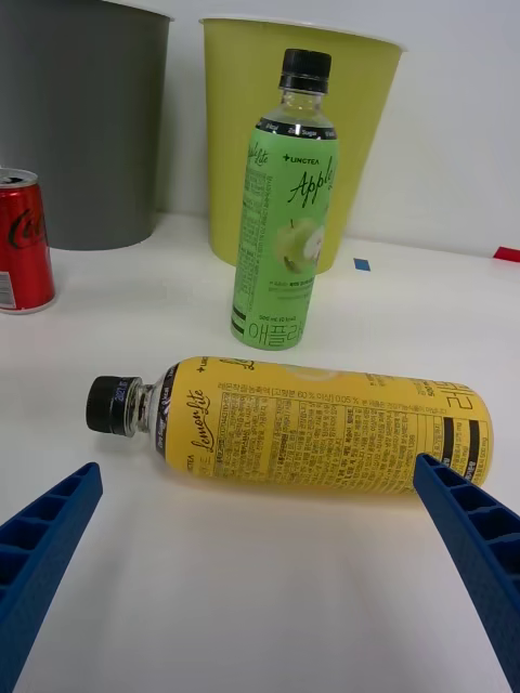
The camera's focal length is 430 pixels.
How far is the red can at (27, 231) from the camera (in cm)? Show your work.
True span ≈ 11.1 cm
Opposite edges: (27, 171), (27, 310)
Span in the image = 310 − 171 = 139 px
Depth = focal length × true span ÷ span in the image = 430 × 11.1 ÷ 139 = 34.3 cm
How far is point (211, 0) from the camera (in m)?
0.490
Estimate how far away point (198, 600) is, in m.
0.183
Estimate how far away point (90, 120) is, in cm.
41.0
